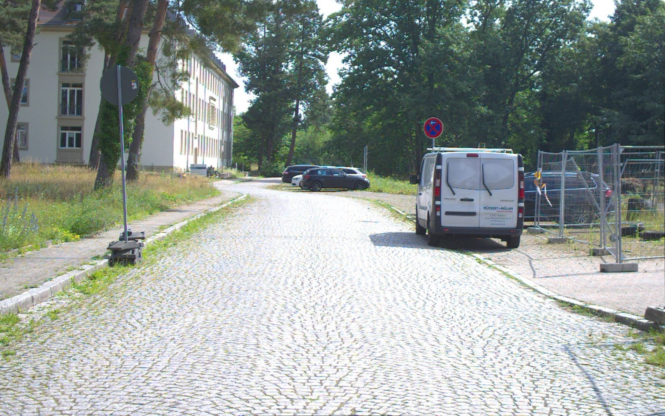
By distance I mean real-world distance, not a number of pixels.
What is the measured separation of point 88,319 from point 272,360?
299 centimetres

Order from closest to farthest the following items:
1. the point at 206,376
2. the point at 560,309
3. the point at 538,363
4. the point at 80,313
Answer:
the point at 206,376 → the point at 538,363 → the point at 80,313 → the point at 560,309

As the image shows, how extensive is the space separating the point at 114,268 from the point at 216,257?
245cm

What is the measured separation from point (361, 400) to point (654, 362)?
3520 mm

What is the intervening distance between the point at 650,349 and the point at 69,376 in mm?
5298

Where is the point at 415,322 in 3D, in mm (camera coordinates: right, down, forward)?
(848, 1164, 11763)

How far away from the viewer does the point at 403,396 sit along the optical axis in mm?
8047

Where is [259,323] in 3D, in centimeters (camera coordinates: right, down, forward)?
(-67, 113, 1126)

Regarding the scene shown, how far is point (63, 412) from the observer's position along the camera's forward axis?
7.35 metres

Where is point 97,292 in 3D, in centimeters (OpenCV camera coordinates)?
(-278, 105, 1414)

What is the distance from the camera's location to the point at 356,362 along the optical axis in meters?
9.38

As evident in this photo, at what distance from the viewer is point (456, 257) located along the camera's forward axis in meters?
20.6

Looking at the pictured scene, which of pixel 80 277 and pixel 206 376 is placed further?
pixel 80 277

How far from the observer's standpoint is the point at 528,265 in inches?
781

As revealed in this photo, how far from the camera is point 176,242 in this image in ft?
74.0

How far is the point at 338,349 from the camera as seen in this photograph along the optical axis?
9.95m

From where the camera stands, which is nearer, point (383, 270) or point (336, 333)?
point (336, 333)

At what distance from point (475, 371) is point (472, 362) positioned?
48 cm

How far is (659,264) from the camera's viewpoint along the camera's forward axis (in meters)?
20.0

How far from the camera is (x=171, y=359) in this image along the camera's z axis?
30.5 feet

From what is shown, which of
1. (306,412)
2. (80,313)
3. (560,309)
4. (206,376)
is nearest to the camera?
(306,412)

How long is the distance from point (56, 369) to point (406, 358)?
9.07 ft

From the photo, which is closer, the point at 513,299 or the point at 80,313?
the point at 80,313
